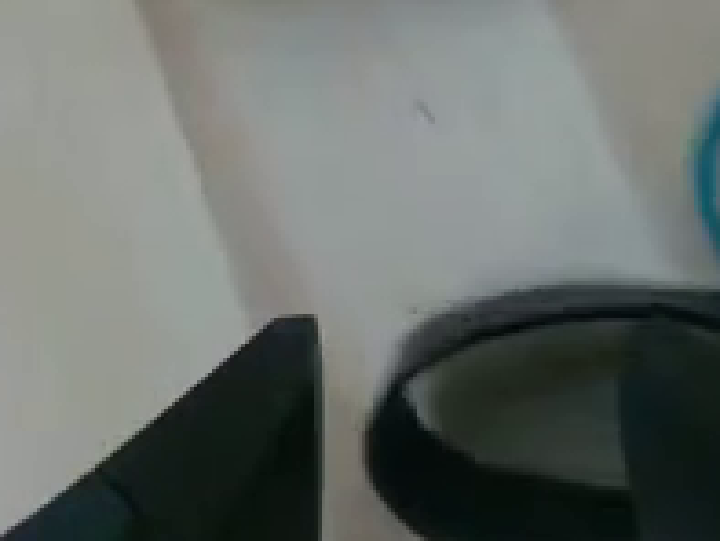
- So how far away from us is pixel x=272, y=363 in this picture (centimetres)? No need to be exact.
- Close to 10 centimeters.
- Tell me which of pixel x=210, y=539 and pixel x=107, y=71 is more distant from the lens.
- Probably pixel x=107, y=71.
- what's the real distance pixel x=308, y=74 to pixel x=626, y=82
In centimetres, please. No need to be exact.
- About 4 centimeters, straight-line.
- What's the camera's distance to pixel x=308, y=74 (centimetres)? No need to be exact.
- Maybe 14 centimeters.
- Distance, pixel x=275, y=104 to pixel x=210, y=539 (centimetres)? No need to be exact.
- 8 centimeters
- Looking at this photo, what's the depth of pixel x=626, y=82 (centimetres)? No need to be exact.
- That's 13 centimeters.
- What depth does the camera see pixel x=506, y=126 at (centimetres)? No need to be exact.
- Roughly 13 centimeters from the viewpoint.
- Taking depth into account, what's the distance between pixel x=506, y=126 and pixel x=272, y=363 (centimetres)? No need to be exact.
- That's roughly 5 centimeters.
